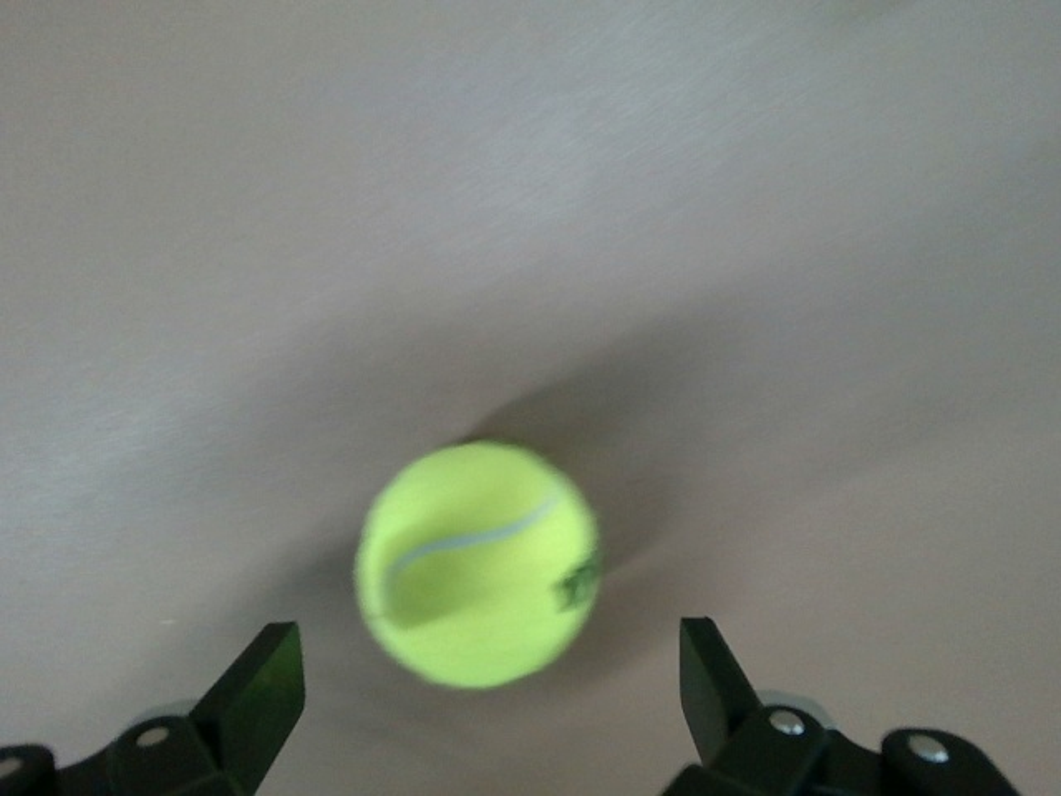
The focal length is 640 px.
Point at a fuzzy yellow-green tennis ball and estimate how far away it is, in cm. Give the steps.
Position in the image: (476, 564)
Endpoints: (446, 683), (511, 447)
Apparent span = √((511 − 446)² + (683 − 447)²) = 245 px
True span ≈ 6.9 cm
Distance from the camera = focal length × true span ÷ apparent span = 640 × 6.9 ÷ 245 = 18.0 cm
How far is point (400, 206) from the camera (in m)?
0.20
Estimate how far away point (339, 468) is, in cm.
21.9
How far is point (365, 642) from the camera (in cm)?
23.1
